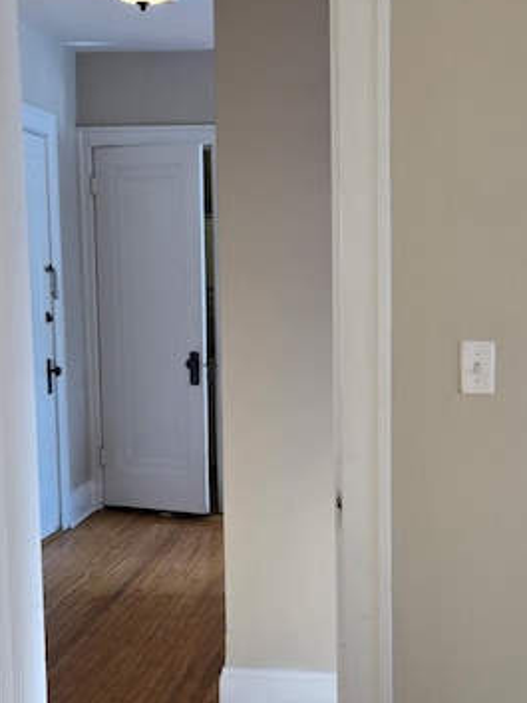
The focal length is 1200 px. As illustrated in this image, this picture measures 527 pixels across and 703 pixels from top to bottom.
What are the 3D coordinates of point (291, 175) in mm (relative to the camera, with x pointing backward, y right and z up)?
(-3639, 83, 524)

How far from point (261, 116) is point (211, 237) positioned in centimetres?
314

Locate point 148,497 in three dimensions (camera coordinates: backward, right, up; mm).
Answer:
(-6940, -671, -852)

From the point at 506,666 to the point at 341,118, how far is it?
126 cm

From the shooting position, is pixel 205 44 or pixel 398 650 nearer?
pixel 398 650

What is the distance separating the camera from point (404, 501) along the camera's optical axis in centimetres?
264

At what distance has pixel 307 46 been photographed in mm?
3612

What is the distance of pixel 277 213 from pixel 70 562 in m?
2.76

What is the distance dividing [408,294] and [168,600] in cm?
285

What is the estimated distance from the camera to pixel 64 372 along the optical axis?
21.7ft

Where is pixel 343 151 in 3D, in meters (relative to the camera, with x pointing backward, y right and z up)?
(-2.60, 0.17, 0.42)

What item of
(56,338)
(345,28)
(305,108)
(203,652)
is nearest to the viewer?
(345,28)

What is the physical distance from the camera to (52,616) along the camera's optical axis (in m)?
4.88

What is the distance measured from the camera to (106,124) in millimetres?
6899

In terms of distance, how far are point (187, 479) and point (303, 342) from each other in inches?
130

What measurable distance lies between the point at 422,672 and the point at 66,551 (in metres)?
3.64

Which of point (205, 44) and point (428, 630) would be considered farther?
point (205, 44)

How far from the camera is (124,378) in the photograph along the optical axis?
22.7ft

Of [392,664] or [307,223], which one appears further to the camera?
[307,223]

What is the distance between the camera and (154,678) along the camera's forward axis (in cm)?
415

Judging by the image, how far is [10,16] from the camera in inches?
106

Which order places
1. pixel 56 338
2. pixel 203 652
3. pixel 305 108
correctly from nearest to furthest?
pixel 305 108, pixel 203 652, pixel 56 338

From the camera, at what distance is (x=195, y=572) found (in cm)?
555
